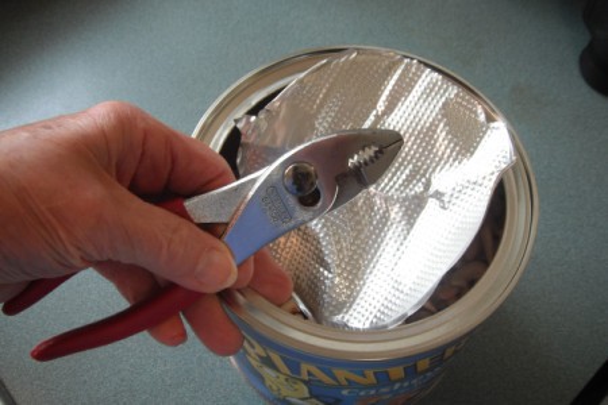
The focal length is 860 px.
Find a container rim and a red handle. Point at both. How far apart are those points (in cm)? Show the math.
Container rim: pixel (408, 332), depth ≈ 29.5 cm
Red handle: pixel (118, 324), depth ≈ 29.0 cm
Offset in the image plane ≈ 9.9 cm
Depth offset = 29.5 - 29.0 = 0.5 cm
Total distance = √(offset in the image plane² + depth offset²) = √(9.9² + 0.5²) = 9.9 cm
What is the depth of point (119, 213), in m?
0.28
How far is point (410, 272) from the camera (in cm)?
34.4
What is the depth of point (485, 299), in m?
0.30
